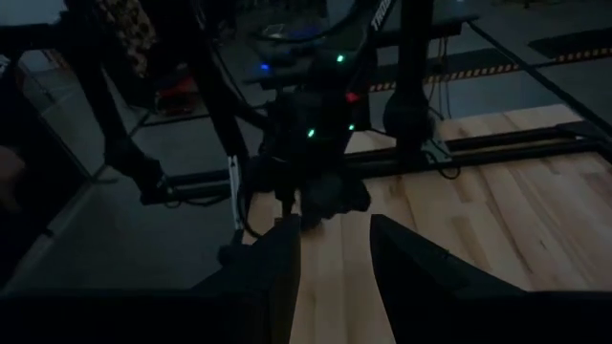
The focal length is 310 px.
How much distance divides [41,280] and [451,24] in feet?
7.712

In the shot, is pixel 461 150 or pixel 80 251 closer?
pixel 461 150

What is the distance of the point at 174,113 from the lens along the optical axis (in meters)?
3.165

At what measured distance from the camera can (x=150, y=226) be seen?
75.79 inches

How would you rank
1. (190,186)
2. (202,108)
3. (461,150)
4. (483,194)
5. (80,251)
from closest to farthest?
1. (483,194)
2. (461,150)
3. (190,186)
4. (80,251)
5. (202,108)

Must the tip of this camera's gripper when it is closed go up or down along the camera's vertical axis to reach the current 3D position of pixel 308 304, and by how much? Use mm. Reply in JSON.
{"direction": "down", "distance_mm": 188}

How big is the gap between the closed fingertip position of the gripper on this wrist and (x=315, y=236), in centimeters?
49.4

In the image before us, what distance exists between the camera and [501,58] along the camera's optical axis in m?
2.746

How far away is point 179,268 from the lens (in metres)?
1.639

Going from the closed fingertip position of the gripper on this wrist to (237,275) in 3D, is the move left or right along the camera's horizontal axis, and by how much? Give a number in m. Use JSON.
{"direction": "left", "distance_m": 0.025}

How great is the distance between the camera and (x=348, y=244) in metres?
0.567

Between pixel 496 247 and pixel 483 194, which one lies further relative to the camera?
pixel 483 194

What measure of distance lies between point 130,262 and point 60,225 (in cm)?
74.6

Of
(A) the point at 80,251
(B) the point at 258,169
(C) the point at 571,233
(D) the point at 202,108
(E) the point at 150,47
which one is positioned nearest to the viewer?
(B) the point at 258,169

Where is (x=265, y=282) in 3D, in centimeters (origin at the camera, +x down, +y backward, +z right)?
(2.1, -6.1, -0.8)

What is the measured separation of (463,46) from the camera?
3.091 metres

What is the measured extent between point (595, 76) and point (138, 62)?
408.9 centimetres

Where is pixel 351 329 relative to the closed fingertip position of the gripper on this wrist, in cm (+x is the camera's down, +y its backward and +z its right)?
(20.7, -34.2, 5.1)

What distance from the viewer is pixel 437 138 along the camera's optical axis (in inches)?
27.70

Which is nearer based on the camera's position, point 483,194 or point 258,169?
point 258,169

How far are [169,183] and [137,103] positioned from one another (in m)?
3.142

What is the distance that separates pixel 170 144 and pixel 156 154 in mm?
148

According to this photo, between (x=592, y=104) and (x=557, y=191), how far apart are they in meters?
2.108

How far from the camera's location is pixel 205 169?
2308 mm

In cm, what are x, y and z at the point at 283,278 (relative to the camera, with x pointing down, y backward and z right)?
(2.4, -7.2, -0.6)

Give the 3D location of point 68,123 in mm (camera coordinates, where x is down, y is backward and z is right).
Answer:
(-530, -3248, -2527)

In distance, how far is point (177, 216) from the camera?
1.950 metres
